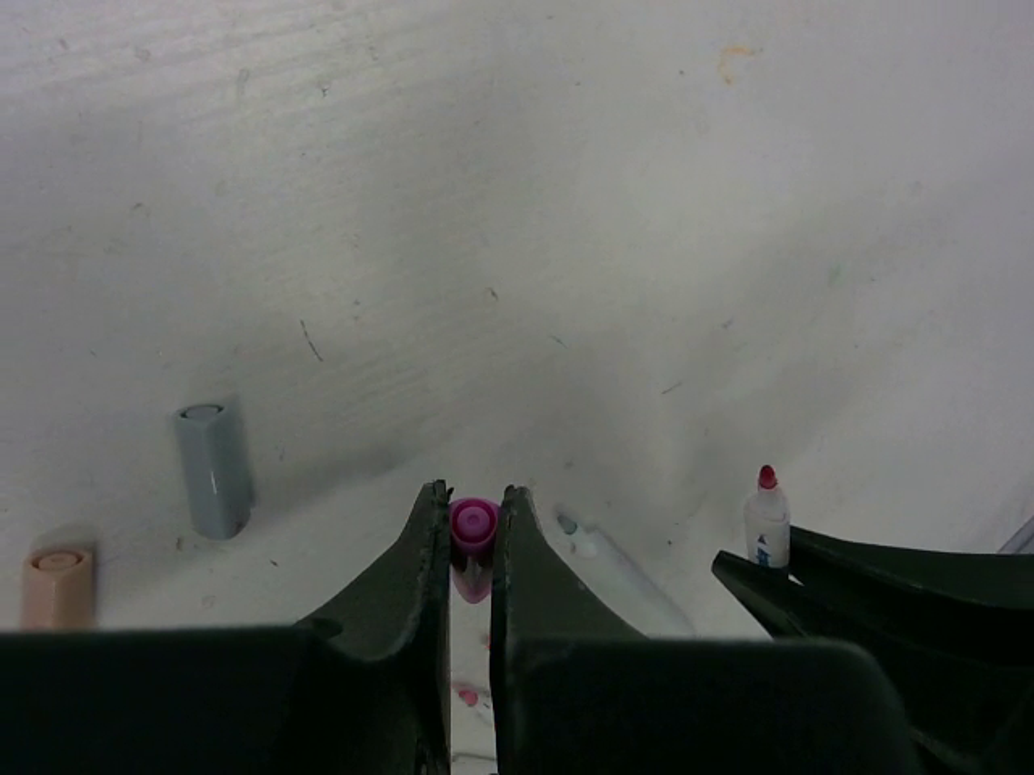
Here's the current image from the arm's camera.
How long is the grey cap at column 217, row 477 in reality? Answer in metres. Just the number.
0.032
